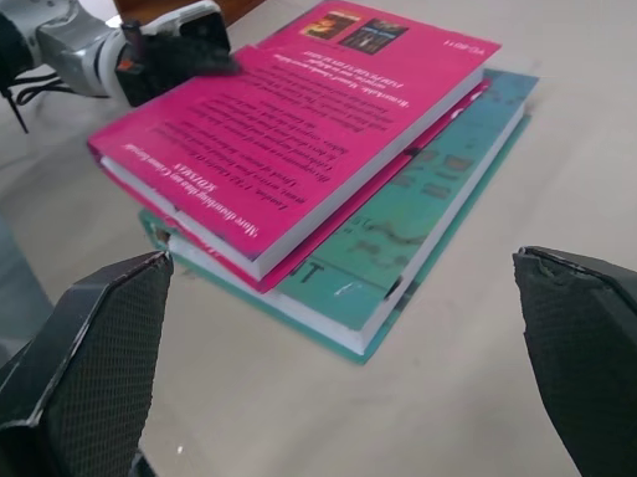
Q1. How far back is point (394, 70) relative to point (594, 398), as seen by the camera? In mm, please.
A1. 249 mm.

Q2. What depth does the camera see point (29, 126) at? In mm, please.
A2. 466 mm.

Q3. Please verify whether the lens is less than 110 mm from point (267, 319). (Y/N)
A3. N.

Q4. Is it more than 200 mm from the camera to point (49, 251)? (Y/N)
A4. Y.

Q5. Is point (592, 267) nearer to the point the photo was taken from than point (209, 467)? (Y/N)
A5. Y.

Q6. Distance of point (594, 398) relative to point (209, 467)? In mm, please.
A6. 196 mm.

